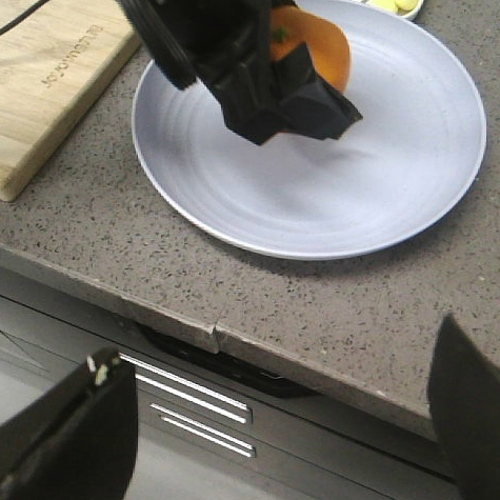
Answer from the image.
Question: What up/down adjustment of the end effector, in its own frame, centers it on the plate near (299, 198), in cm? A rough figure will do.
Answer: Down 2 centimeters

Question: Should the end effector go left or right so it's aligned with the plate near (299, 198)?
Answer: Right

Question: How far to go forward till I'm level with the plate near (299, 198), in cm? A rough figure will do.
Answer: 22 centimeters

